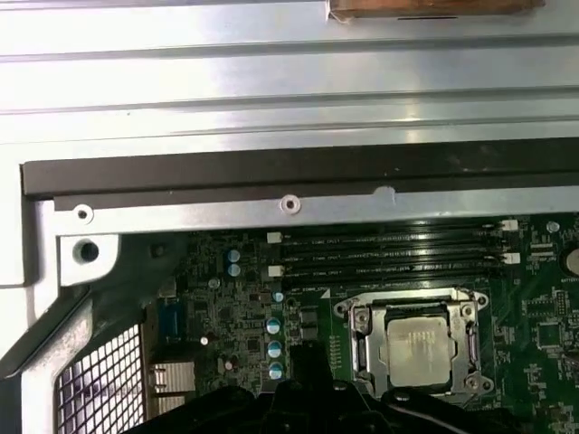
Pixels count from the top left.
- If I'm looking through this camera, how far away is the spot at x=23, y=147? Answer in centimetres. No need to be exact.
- From the viewpoint of this photo, the spot at x=23, y=147 is 25 centimetres away.
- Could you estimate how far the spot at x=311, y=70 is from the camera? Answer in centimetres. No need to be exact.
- The depth of the spot at x=311, y=70 is 26 centimetres.
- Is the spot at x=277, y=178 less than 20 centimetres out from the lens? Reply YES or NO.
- YES.
